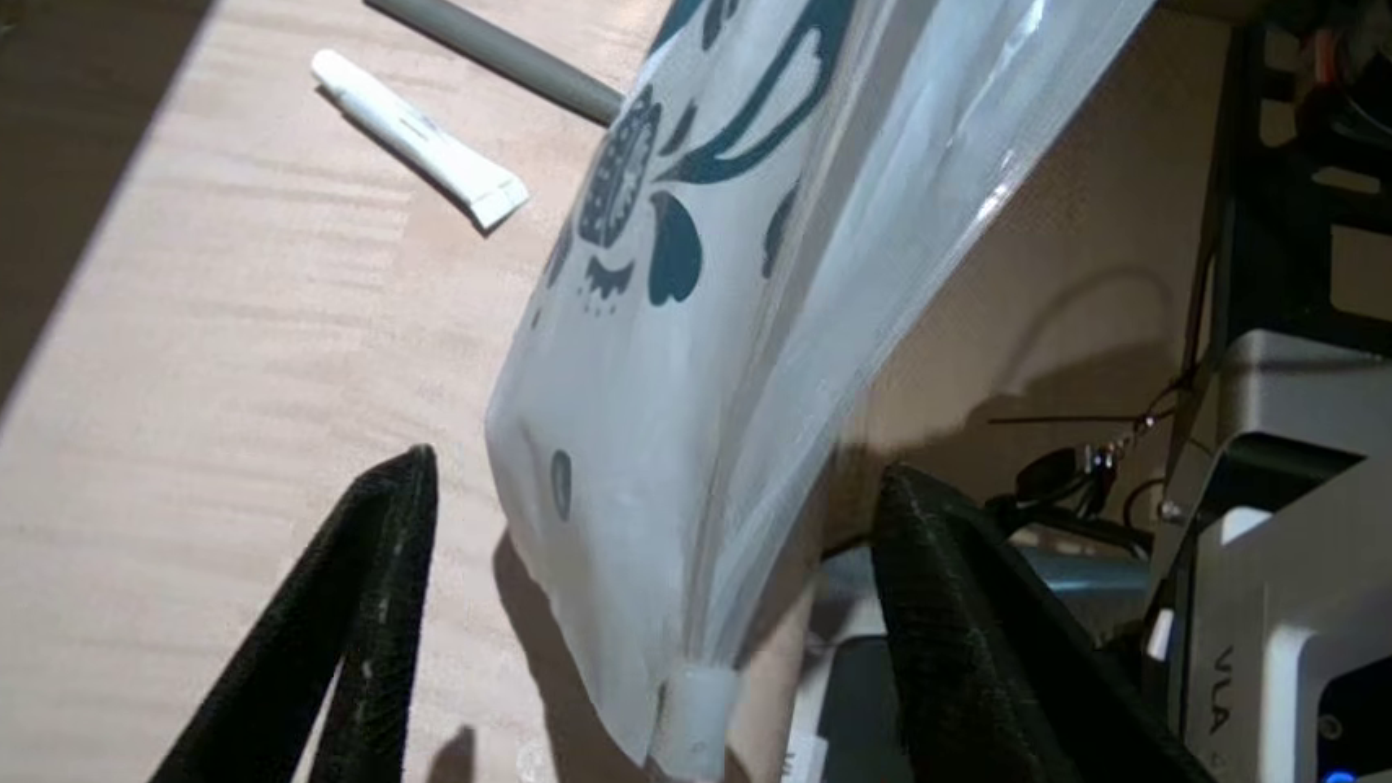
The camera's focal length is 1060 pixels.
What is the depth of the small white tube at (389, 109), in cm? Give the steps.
True size ≈ 7.3 cm
Edge pixels: (321, 51), (510, 213)
Apparent size = √((510 − 321)² + (213 − 51)²) = 249 px
Depth = focal length × true size / apparent size = 1060 × 7.3 / 249 = 31.1 cm
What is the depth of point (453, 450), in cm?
26.8
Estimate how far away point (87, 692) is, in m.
0.241
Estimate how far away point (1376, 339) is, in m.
0.454
